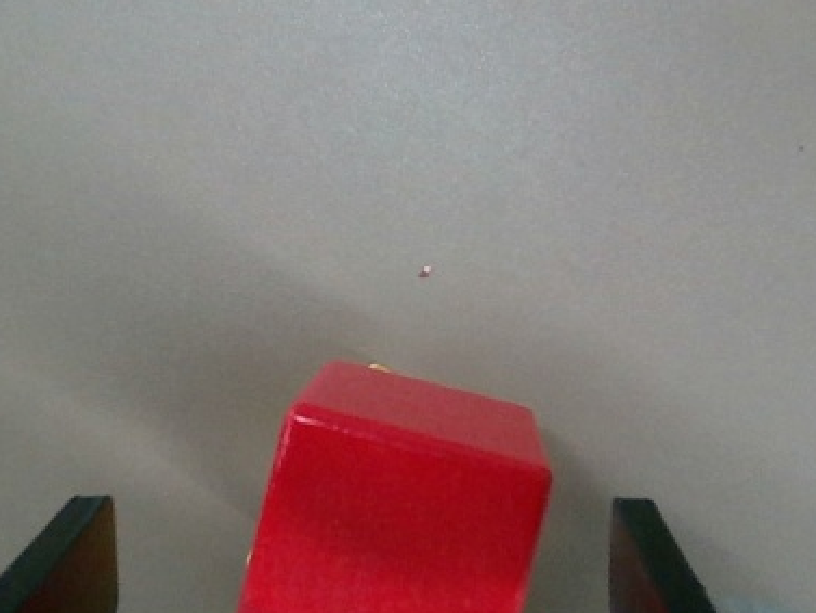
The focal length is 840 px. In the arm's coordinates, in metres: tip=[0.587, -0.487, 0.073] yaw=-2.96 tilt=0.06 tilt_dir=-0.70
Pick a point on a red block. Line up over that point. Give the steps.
Red block: at (392, 566)
Going straight down, the gripper lands at: (365, 517)
Error right in the image: about 0.006 m
Error up in the image: about -0.008 m
Image right, in the arm's axes = (cos(yaw), sin(yaw)) = (cos(-2.96), sin(-2.96)) = (-0.984, -0.181)
Image up, in the arm's axes = (-sin(yaw), cos(yaw)) = (0.181, -0.984)
Move = error right * image right + error up * image up = 0.006 * (-0.984, -0.181) + (-0.008) * (0.181, -0.984) = (-0.007, 0.007) m
New position = tip + move = (0.587, -0.487) + (-0.007, 0.007) = (0.580, -0.480) m
Distance to move = sqrt((-0.007)^2 + 0.007^2) = 0.010 m
Lined up already (within 0.02 m)? 0.010 < 0.02, so yes
